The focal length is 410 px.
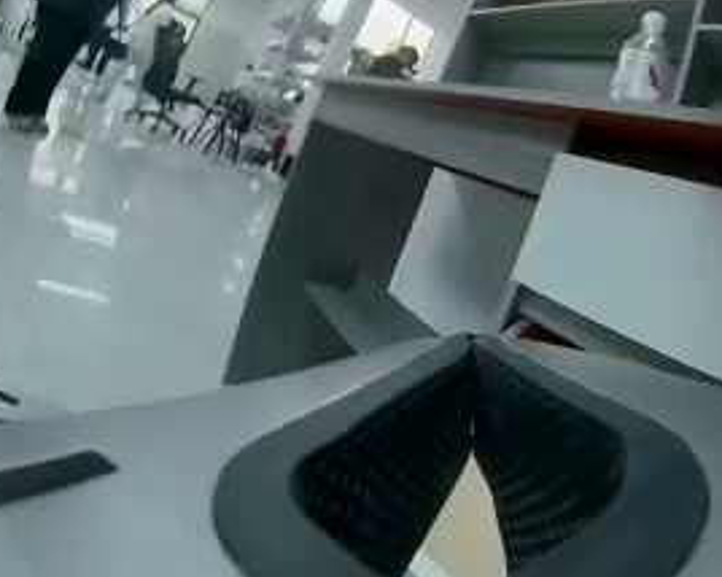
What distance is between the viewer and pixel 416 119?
0.507 metres

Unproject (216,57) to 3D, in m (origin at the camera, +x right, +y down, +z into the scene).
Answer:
(-1.803, -2.484, 4.251)

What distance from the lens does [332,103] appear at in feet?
2.424

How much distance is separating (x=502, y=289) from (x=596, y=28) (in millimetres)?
602

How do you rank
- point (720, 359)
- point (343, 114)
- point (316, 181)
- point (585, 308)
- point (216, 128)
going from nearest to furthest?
point (720, 359)
point (585, 308)
point (343, 114)
point (316, 181)
point (216, 128)

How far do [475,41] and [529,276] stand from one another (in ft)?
2.758

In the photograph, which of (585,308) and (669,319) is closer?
(669,319)

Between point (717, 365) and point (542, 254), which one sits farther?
point (542, 254)

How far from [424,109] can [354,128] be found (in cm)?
18.6

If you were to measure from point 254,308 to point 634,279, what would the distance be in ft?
2.697

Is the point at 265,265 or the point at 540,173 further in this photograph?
the point at 265,265

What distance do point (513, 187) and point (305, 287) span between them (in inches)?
26.70

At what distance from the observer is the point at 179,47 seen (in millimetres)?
3703

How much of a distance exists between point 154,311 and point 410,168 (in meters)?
0.851

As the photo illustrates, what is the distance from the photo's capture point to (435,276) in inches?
40.76

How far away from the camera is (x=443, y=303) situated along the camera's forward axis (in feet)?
3.287

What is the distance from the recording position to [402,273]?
45.17 inches

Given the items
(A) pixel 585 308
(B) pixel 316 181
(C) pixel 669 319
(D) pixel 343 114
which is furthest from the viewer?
(B) pixel 316 181

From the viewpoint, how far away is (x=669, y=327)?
229 millimetres

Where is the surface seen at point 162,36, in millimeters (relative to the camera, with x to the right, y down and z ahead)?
(-2162, -2322, 3585)

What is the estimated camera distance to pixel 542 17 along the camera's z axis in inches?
26.76

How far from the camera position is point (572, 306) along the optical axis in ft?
0.961

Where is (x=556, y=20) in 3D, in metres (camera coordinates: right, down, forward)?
(0.401, -0.555, 0.661)
